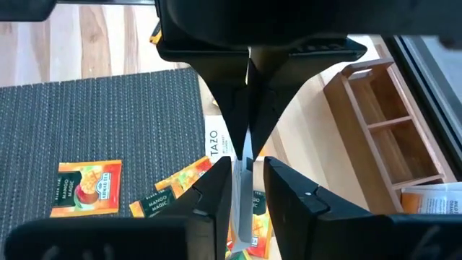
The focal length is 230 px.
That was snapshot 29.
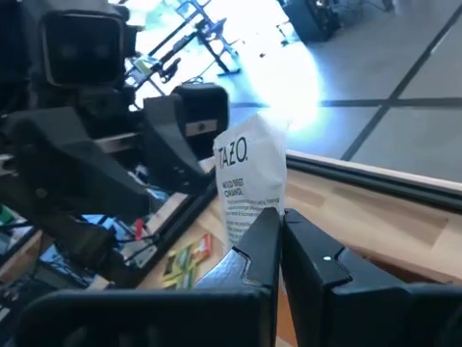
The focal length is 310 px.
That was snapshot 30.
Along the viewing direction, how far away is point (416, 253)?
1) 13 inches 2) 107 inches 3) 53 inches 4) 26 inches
1
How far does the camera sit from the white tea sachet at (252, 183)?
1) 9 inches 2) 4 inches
2
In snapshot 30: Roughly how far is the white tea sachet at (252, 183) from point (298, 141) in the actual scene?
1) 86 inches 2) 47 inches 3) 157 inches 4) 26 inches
1
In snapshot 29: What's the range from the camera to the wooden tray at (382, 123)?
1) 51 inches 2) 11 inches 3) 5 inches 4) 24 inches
2
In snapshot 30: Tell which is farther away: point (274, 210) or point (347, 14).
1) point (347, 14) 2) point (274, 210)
1
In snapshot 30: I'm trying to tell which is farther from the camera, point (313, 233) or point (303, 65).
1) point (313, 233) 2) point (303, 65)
2
